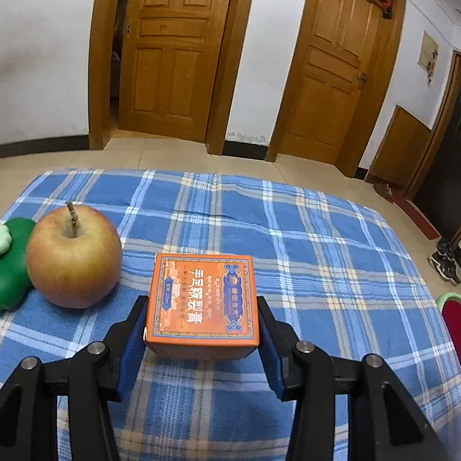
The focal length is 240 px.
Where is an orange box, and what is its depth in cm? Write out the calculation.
Location: (203, 298)
Edge pixels: (148, 305), (256, 308)
Size in pixels = √((256 − 148)² + (308 − 305)²) = 108 px
Physical size ≈ 4.6 cm
Depth = focal length × physical size / size in pixels = 240 × 4.6 / 108 = 10.2 cm
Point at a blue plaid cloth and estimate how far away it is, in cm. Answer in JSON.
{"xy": [334, 273], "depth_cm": 21.6}
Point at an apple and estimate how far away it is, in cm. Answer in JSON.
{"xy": [73, 248], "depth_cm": 12.5}
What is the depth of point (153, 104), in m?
1.69
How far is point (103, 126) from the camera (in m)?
1.53
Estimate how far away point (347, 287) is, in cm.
20.5
